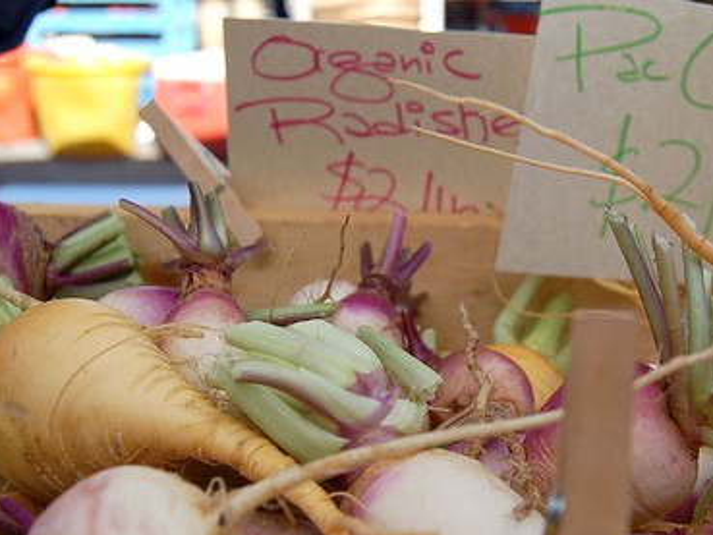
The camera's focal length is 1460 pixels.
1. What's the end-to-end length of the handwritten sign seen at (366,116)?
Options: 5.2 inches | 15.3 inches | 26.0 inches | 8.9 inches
5.2 inches
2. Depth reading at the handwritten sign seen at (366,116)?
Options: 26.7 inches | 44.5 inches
26.7 inches
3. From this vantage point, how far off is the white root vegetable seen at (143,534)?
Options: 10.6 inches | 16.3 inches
16.3 inches
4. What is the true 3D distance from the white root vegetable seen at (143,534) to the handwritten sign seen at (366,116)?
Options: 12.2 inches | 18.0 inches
12.2 inches
